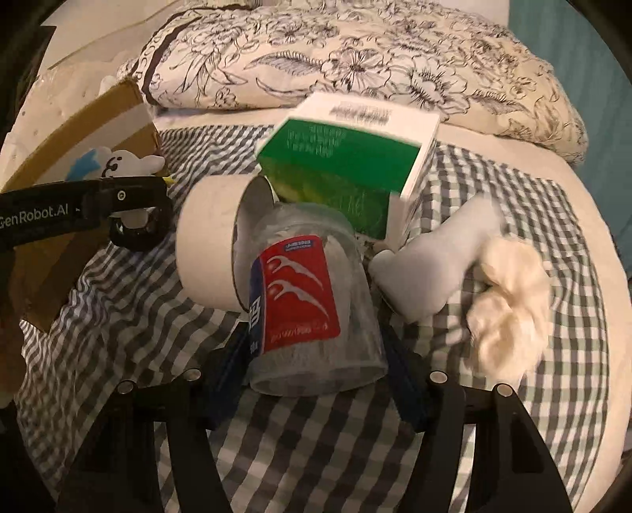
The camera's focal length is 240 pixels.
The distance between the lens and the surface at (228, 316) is 6.0 in.
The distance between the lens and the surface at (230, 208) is 4.1 in.
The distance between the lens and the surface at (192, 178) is 9.9 in.
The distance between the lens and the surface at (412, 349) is 5.0 in.
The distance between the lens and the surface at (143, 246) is 7.6 in.
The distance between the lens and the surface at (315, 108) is 5.3 in.
